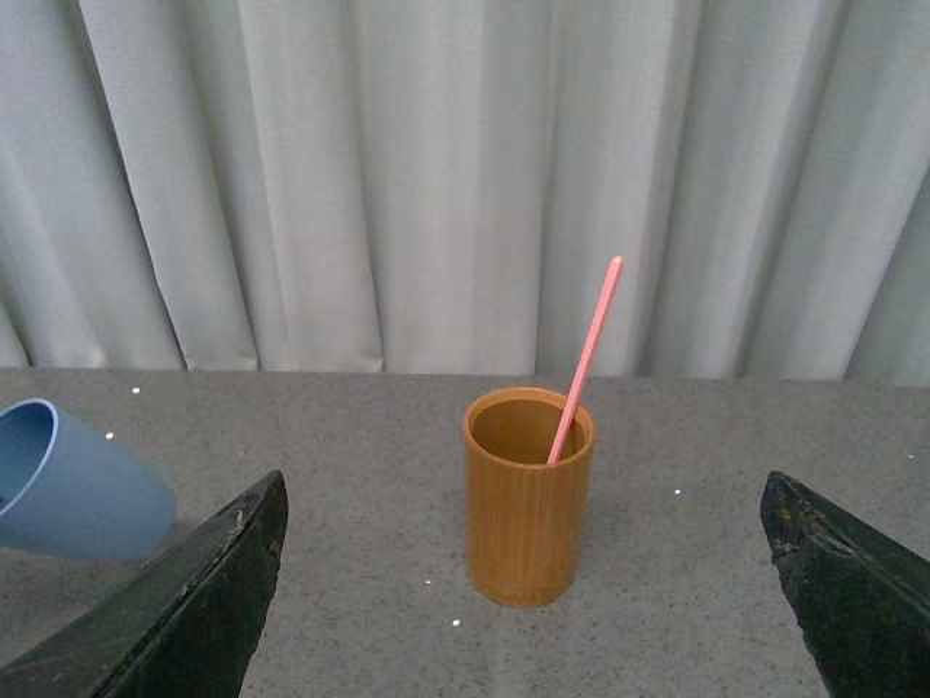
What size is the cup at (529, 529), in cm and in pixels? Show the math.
Actual size ≈ 14.9 cm
Endpoints: (529, 387), (529, 607)
Apparent size = 607 - 387 = 220 px
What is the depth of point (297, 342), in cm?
63.2
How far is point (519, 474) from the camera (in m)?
0.334
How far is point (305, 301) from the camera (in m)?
0.601
